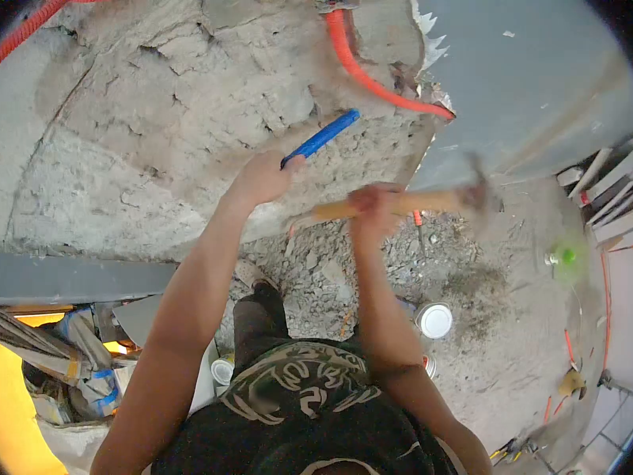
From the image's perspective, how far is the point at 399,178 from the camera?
95.2 centimetres

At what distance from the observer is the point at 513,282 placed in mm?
1210

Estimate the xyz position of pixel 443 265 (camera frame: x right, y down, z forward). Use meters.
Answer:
(0.744, 0.152, 1.274)

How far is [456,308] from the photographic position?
4.116ft

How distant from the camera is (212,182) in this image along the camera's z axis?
64.1cm

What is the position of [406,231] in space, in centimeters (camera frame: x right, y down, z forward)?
(51.3, -3.9, 131.5)

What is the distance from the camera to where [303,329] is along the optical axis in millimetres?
1390

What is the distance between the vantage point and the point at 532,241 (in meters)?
1.235

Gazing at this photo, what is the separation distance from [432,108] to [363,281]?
16.42 inches

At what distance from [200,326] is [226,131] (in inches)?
14.68

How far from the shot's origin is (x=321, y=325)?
136.5 centimetres

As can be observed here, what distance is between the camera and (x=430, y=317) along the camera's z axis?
108.6 centimetres

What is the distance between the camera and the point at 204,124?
0.394 metres

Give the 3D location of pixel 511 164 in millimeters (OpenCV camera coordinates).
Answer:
(1239, -484, 1129)

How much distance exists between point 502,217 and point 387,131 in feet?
4.085

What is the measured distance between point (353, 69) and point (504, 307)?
1.639 m
